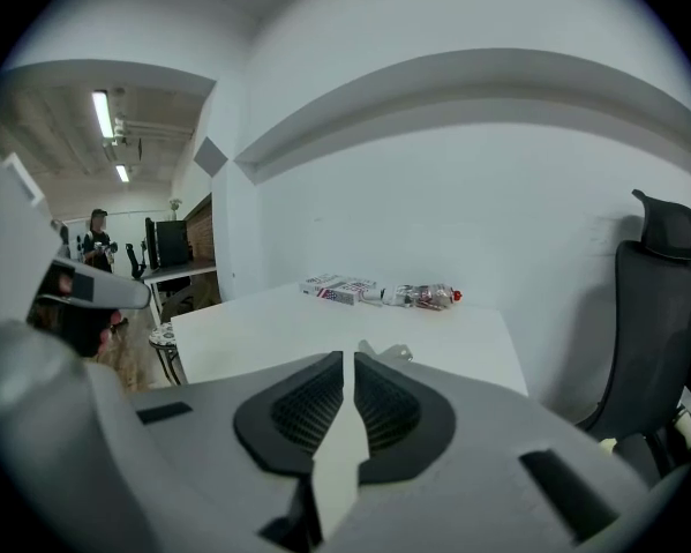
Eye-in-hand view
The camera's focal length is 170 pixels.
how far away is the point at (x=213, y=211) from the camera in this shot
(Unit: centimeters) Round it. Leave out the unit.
109
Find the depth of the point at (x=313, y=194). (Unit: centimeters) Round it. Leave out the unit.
75
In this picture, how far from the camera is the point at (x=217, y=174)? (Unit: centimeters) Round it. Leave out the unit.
98
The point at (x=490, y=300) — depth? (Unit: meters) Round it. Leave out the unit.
0.44
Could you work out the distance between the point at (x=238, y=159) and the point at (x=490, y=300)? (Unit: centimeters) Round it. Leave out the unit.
146
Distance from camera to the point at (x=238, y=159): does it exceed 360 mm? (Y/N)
Y.
